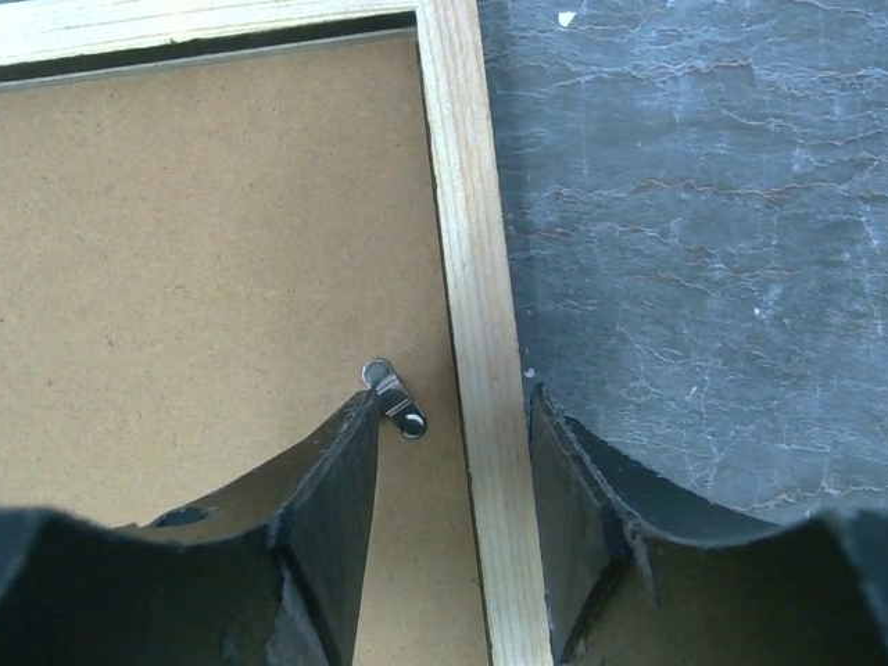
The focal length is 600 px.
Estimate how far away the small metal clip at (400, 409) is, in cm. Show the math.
Real size ≈ 2.3 cm
Edge pixels: (369, 362), (418, 436)
Size in pixels = √((418 − 369)² + (436 − 362)²) = 89 px
Depth = focal length × real size ÷ size in pixels = 600 × 2.3 ÷ 89 = 15.5 cm
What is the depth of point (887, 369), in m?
0.162
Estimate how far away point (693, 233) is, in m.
0.162
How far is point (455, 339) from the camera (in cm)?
14.6
